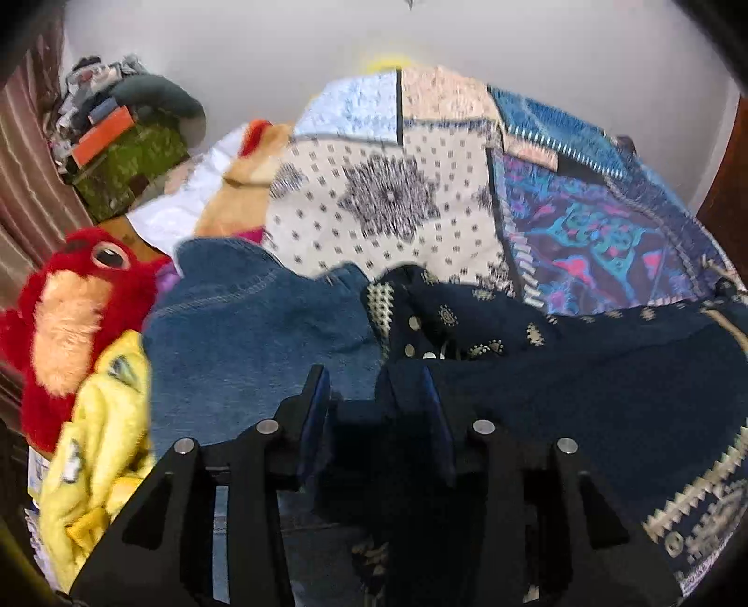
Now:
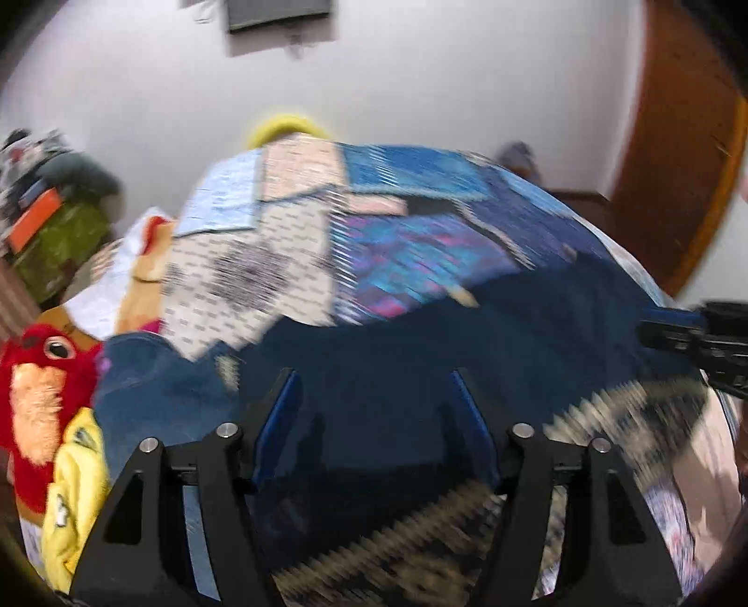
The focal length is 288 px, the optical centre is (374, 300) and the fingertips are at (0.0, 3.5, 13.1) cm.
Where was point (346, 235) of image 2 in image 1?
[504, 175]
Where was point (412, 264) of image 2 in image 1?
[584, 222]
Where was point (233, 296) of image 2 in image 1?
[367, 215]
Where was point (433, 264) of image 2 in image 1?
[606, 228]
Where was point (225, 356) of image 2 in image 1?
[381, 283]
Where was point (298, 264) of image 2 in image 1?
[451, 193]
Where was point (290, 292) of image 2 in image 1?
[440, 223]
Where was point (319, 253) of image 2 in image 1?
[477, 187]
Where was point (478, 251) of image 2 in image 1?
[643, 226]
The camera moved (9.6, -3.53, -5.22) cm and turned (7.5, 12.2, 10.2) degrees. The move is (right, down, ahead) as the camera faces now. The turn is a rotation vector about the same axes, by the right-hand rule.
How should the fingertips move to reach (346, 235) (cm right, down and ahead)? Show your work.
Match in image 1: (504, 175)
Lens distortion: too large to triangulate
Depth ≈ 36.8 cm
Right of the camera ≈ -3.7 cm
Down from the camera ≈ -8.5 cm
From the fingertips = (right, down, depth) − fingertips = (-3.7, -8.5, 36.8) − (0.0, 3.5, 13.1) = (-3.7, -12.0, 23.7) cm
If I closed now, would that point be between the fingertips? no
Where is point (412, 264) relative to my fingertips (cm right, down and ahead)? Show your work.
Match in image 1: (584, 222)
Lens distortion: too large to triangulate
Depth ≈ 31.2 cm
Right of the camera = (x − centre x) × depth ÷ focal length = (412 − 374) × 31.2 ÷ 288 = 4.1 cm
Down from the camera = (y − centre y) × depth ÷ focal length = (264 − 300) × 31.2 ÷ 288 = -3.9 cm
From the fingertips = (right, down, depth) − fingertips = (4.1, -3.9, 31.2) − (0.0, 3.5, 13.1) = (4.1, -7.4, 18.1) cm
If I closed now, would that point be between the fingertips? no
